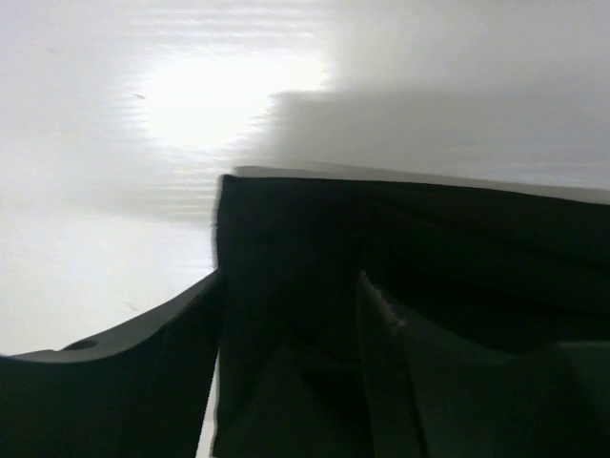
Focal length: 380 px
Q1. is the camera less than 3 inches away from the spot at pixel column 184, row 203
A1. no

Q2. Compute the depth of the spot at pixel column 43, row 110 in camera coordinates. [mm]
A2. Approximately 158 millimeters.

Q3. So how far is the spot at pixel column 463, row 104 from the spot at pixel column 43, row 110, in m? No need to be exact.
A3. Looks like 0.17 meters.

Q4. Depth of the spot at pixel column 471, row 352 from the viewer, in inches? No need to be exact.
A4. The camera is 3 inches from the spot at pixel column 471, row 352.

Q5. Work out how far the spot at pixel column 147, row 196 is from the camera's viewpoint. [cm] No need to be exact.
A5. It's roughly 17 centimeters from the lens.

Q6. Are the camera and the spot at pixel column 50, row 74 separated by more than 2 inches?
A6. yes

